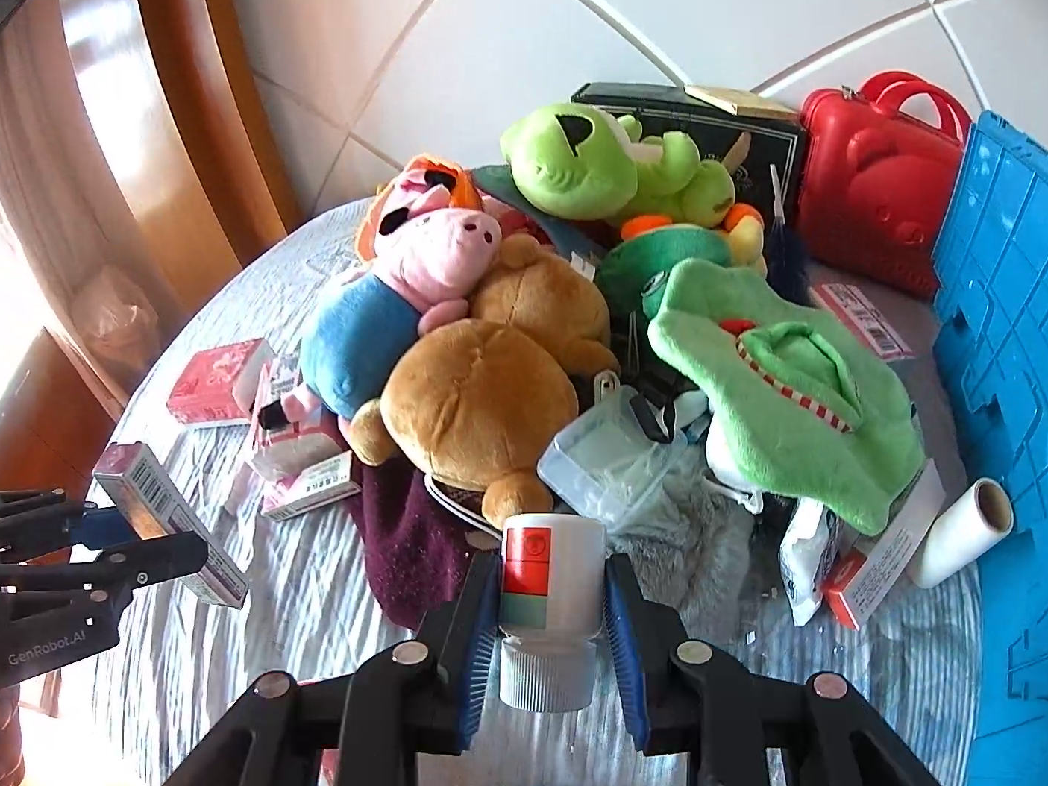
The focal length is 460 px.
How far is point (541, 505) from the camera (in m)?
0.27
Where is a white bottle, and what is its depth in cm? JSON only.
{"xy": [553, 555], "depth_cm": 10.9}
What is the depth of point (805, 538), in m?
0.21
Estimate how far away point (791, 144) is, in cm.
39.4
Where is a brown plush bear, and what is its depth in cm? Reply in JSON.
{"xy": [532, 289], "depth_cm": 29.3}
